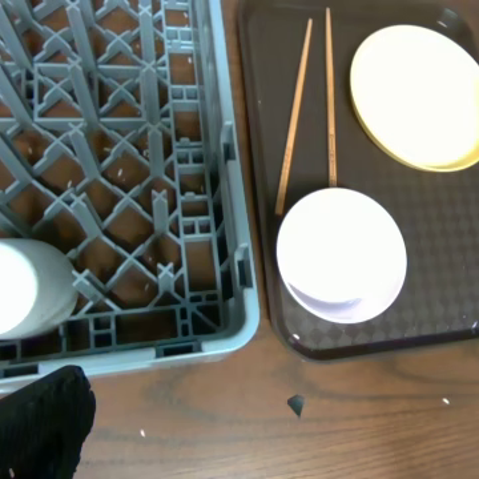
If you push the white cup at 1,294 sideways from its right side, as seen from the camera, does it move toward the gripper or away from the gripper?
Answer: Away from the gripper.
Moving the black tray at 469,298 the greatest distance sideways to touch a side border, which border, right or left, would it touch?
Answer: Left.
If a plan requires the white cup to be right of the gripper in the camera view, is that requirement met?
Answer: No.
